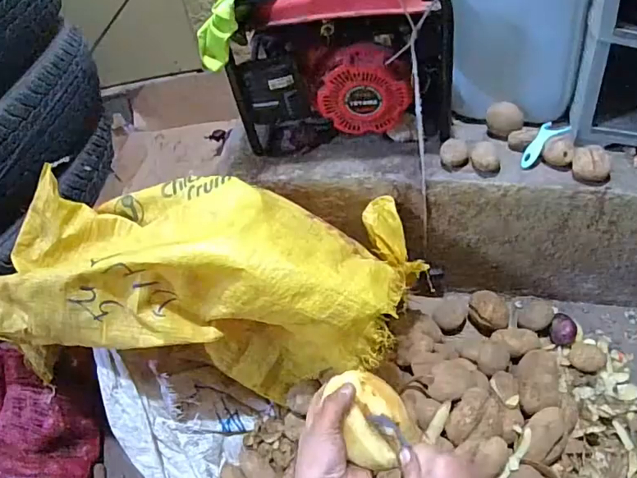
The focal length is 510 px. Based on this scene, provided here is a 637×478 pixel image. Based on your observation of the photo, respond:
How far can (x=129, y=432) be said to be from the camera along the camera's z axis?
77.8 cm

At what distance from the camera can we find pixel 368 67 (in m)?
0.79

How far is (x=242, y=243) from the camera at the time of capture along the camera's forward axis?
68.6cm

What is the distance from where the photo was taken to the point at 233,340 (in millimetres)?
847

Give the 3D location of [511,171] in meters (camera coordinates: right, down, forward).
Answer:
(0.323, -0.124, 0.814)

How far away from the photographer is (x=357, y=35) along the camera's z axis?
78.6cm

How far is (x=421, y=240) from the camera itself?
3.066ft

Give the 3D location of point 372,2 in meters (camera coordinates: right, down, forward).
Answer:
(0.066, -0.348, 0.676)

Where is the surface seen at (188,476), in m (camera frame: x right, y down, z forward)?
(-0.245, 0.408, 0.808)

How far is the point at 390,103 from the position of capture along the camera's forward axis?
835 mm

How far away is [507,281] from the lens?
997 millimetres

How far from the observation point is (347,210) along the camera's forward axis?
36.59 inches
